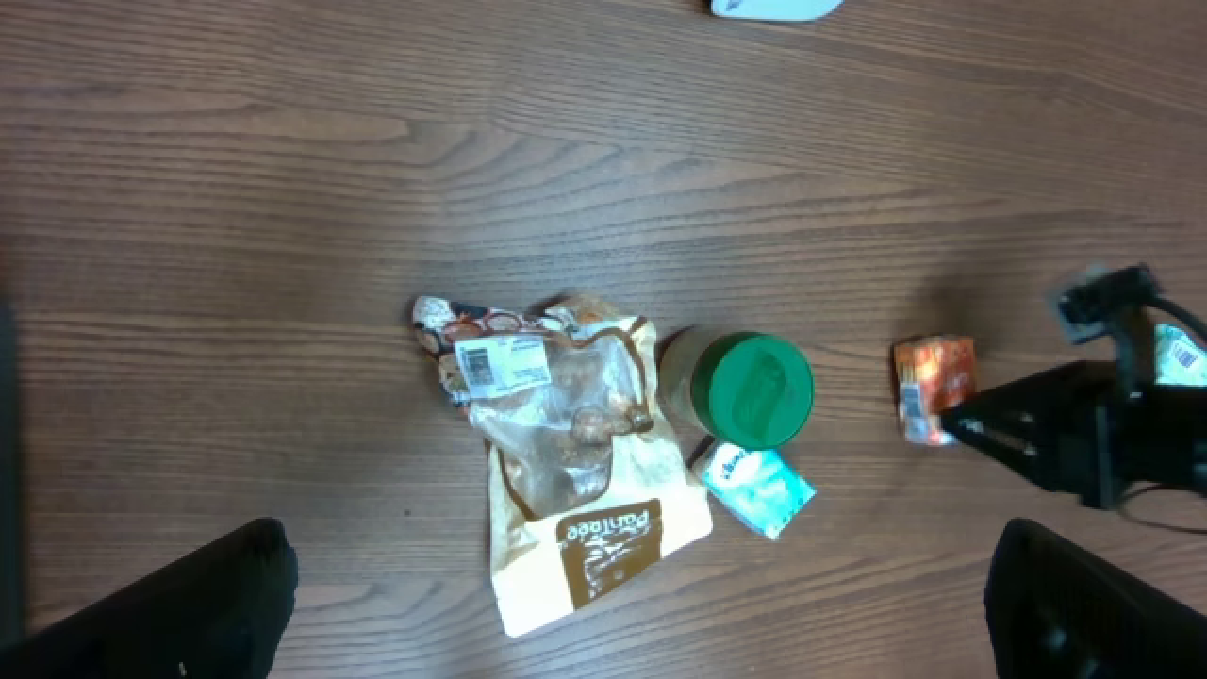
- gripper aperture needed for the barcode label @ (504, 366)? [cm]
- Around 4.8 centimetres across.
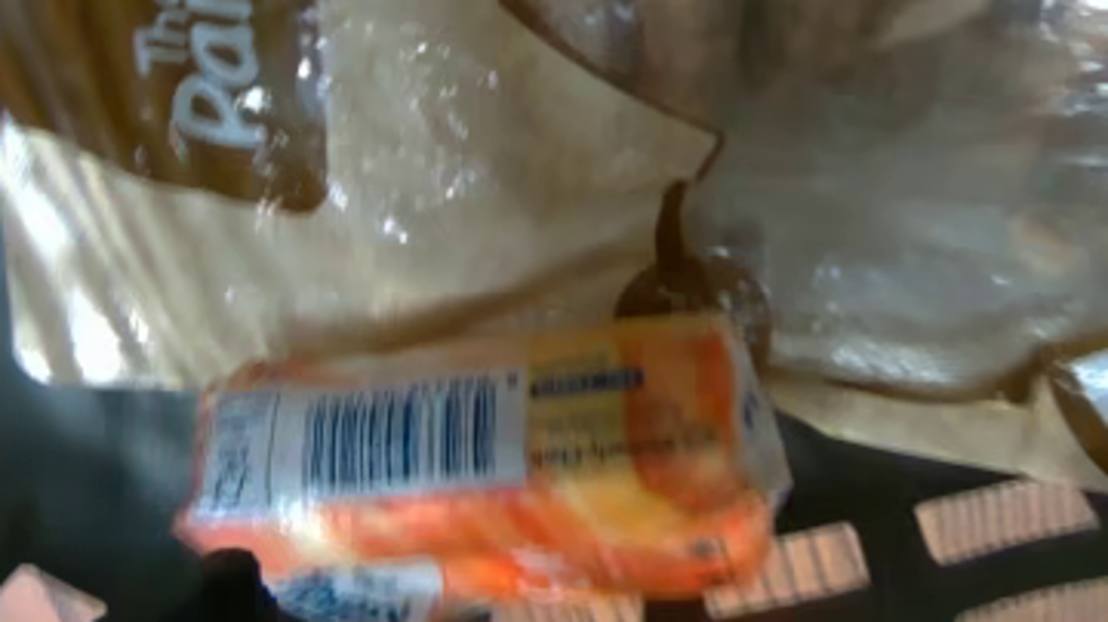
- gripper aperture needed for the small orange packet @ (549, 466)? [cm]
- Around 3.5 centimetres across.
